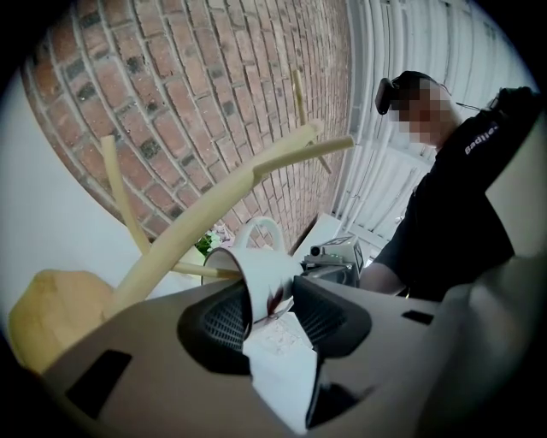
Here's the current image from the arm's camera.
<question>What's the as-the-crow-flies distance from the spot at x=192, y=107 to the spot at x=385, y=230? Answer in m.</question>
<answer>Looks like 3.328 m.</answer>
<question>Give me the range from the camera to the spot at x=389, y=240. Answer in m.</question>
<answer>About 2.332 m.</answer>
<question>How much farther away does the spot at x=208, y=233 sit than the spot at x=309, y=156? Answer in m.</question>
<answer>0.268 m, approximately.</answer>
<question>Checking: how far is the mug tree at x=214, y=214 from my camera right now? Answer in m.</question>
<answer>Approximately 0.081 m.</answer>
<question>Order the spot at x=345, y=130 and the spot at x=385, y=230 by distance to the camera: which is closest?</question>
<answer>The spot at x=345, y=130, I think.</answer>
